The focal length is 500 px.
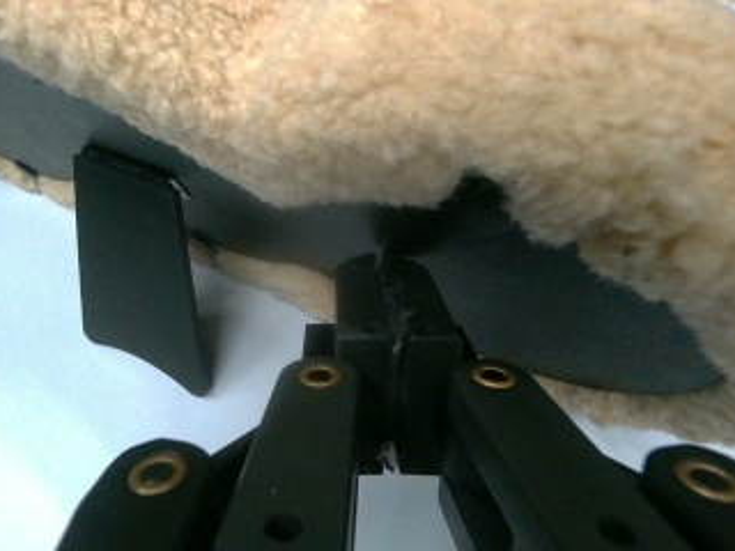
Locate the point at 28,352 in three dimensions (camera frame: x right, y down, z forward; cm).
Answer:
(-11.7, 2.7, 16.3)

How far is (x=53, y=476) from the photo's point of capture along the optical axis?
5.57 inches

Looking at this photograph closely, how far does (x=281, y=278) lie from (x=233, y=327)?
2.4 centimetres

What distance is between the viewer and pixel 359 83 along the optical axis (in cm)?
6.3

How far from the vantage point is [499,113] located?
60mm

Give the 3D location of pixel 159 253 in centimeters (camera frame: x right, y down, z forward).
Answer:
(-5.6, -0.6, 13.0)

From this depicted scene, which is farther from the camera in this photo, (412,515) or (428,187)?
(412,515)

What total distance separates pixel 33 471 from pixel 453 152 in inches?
6.11

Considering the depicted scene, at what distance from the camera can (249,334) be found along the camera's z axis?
0.559 feet

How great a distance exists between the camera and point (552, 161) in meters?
0.06

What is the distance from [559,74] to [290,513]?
5.6 centimetres

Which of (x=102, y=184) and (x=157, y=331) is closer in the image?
(x=102, y=184)

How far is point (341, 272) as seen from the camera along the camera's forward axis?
0.320 ft

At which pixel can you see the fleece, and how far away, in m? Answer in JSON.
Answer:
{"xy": [414, 104], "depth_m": 0.062}

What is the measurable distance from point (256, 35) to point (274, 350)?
116mm

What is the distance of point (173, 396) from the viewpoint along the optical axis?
157mm

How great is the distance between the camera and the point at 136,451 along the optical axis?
2.31 inches

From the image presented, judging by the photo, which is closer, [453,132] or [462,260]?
[453,132]
